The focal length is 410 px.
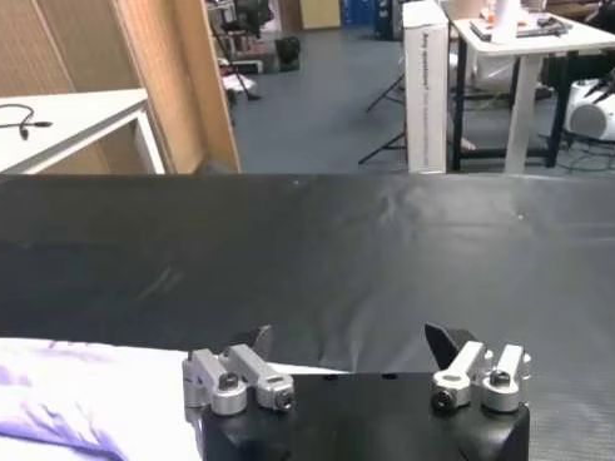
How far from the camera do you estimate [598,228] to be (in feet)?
1.32

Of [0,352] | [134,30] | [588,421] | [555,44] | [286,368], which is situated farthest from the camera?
[134,30]

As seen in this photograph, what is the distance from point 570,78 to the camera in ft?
6.17

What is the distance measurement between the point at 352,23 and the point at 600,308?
703.1 centimetres

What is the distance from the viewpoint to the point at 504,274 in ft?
1.21

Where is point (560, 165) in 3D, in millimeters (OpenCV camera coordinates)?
(1352, -344, 2122)

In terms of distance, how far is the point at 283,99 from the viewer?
3.87 m

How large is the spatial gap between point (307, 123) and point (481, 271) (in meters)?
3.00

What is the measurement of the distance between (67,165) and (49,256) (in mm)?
2247

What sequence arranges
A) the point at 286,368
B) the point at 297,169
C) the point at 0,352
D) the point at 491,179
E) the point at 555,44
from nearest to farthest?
1. the point at 286,368
2. the point at 0,352
3. the point at 491,179
4. the point at 555,44
5. the point at 297,169

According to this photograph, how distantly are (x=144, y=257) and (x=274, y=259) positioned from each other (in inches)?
6.11

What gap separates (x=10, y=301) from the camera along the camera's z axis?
44.2 cm

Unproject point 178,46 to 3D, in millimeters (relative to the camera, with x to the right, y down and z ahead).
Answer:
(-686, -979, 2253)

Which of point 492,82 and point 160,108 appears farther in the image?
point 492,82

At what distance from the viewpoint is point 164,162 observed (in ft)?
7.21

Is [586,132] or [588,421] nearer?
[588,421]

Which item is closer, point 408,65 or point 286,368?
point 286,368

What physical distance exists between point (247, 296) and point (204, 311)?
4.1cm

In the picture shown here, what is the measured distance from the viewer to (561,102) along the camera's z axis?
1.95 m

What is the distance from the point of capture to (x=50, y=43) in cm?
206.6

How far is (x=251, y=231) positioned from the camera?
49.1 cm

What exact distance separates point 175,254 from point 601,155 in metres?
2.47

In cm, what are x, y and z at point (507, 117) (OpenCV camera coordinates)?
(142.1, -80.2, 284.7)
